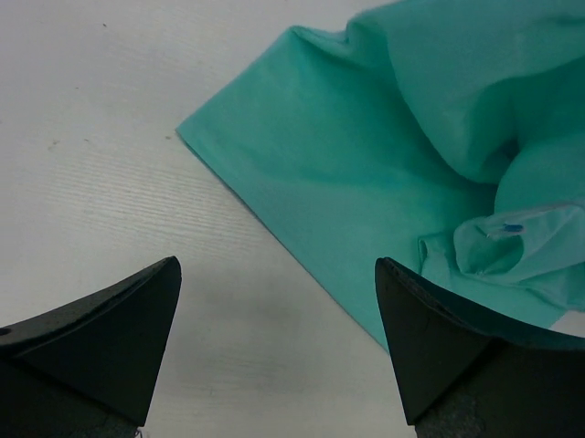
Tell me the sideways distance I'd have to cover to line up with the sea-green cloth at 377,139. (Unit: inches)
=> 2.9 inches right
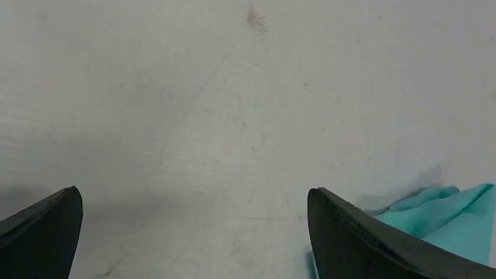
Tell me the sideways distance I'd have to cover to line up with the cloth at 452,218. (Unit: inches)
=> 7.8 inches right
